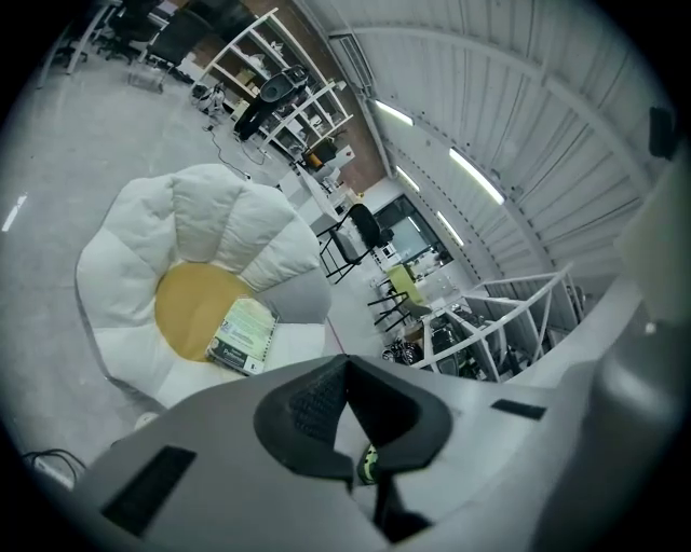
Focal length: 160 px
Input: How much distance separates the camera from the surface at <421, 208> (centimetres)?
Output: 499.0 cm
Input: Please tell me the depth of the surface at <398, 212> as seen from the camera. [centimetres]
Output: 525.8 cm
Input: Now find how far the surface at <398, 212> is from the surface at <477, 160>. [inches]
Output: 127.9 in
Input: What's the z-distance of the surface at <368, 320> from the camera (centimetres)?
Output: 227.8 cm
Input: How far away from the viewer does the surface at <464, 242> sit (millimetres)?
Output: 4095 mm
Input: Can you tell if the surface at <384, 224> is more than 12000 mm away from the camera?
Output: no
